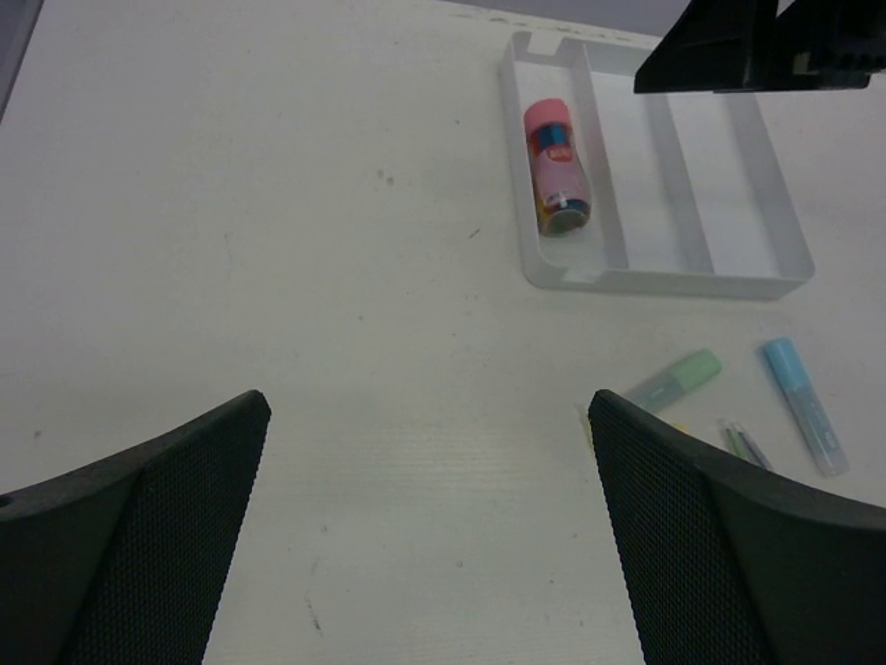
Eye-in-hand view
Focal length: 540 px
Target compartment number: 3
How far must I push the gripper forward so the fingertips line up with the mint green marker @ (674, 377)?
about 18.3 centimetres
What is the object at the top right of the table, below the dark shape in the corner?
A white divided tray
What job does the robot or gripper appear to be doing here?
Sorting stationery into a tray
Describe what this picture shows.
Two dark gripper fingers reach over a scuffed white table with a white divided tray holding a pink-capped tube, while a few pen-like items lie nearby.
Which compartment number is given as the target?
The target compartment is number 3.
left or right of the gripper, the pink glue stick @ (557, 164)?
right
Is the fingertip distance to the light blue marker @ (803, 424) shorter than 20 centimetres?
no
